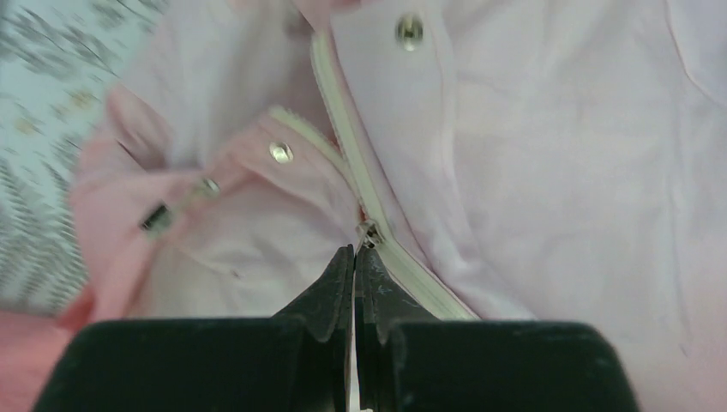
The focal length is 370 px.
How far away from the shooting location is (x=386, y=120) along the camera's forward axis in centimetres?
18.5

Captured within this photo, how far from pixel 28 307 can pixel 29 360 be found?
4.0 centimetres

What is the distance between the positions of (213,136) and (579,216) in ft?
0.696

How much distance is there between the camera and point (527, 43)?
206mm

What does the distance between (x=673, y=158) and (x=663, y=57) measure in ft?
0.185

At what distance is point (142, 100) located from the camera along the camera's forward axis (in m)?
0.201

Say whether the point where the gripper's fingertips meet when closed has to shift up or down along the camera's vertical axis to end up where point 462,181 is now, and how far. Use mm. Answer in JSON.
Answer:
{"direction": "up", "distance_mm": 35}

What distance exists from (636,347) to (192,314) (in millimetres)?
263

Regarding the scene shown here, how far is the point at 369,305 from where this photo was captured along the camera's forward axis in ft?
0.280

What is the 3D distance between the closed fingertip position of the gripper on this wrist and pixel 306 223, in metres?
0.062

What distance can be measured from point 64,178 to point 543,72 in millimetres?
303

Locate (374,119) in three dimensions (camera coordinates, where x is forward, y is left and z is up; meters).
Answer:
(0.184, -0.004, 0.045)

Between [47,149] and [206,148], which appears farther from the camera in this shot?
[47,149]

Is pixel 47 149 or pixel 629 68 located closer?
pixel 629 68

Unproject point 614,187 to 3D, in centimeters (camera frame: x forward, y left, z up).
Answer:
(21.0, -14.3, 1.3)

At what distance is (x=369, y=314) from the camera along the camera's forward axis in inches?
3.12

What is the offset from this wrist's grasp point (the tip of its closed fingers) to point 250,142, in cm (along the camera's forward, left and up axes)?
(3.3, 5.5, 5.2)

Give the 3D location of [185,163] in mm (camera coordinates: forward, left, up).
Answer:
(202, 99, 26)

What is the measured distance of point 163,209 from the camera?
198 mm

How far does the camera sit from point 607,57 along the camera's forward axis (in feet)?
0.671

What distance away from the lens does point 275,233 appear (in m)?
0.205

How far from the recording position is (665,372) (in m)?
0.216

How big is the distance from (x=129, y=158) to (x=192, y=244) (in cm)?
5.9

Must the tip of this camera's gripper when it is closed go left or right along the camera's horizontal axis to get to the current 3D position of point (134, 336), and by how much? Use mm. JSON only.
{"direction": "left", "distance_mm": 18}
